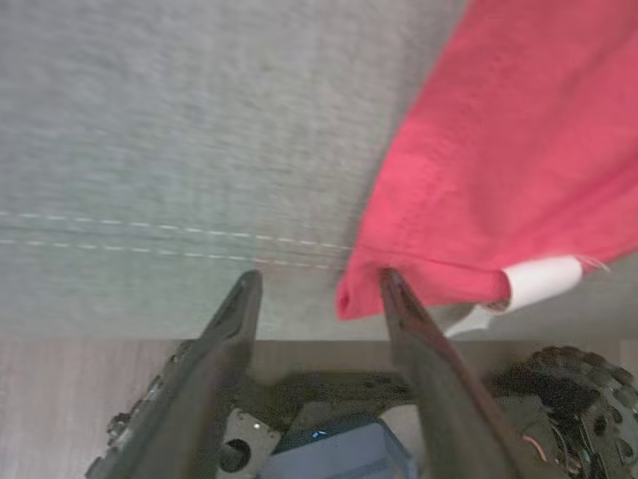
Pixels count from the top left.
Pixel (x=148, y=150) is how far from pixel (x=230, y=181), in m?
0.023 m.

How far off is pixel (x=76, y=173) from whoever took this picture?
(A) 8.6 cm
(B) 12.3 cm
A

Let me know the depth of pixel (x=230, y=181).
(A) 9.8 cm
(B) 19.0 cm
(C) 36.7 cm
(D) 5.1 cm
A

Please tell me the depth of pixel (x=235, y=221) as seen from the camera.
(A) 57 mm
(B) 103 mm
B

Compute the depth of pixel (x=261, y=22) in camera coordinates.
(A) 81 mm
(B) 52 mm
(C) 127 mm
A

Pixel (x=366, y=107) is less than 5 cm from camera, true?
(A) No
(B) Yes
A

